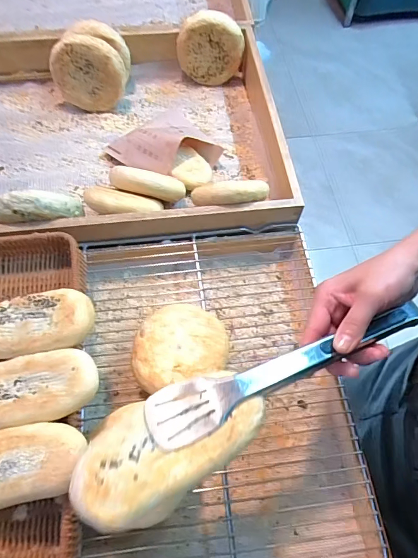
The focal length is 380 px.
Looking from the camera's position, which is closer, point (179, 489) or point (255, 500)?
point (179, 489)

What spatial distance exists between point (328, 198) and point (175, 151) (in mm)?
1172

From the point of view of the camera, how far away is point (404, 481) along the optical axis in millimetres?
384

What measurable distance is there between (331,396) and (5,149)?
651 mm

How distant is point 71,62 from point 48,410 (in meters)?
0.572

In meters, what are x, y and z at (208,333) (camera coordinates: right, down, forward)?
(-0.001, 0.062, 0.440)

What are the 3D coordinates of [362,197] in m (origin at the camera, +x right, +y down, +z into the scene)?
(0.657, -0.350, 1.632)

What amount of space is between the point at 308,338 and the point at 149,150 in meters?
0.409

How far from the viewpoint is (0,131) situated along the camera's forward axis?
68.3 cm

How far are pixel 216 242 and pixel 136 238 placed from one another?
111mm

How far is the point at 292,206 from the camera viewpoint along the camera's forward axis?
0.512 m

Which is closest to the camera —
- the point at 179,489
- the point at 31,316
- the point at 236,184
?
the point at 179,489

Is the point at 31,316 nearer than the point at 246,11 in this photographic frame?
Yes

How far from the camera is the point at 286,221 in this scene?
536 mm

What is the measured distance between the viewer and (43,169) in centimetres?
64.4

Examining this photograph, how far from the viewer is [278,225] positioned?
540 mm

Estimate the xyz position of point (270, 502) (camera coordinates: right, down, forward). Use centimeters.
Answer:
(6.9, 25.1, 43.0)

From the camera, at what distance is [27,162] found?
2.135ft

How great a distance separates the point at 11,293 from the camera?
19.04 inches

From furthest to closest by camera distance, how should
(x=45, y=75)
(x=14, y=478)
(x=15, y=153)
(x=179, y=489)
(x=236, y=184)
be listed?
1. (x=45, y=75)
2. (x=15, y=153)
3. (x=236, y=184)
4. (x=14, y=478)
5. (x=179, y=489)

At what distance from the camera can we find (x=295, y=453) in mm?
446

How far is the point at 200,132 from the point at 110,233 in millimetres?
275
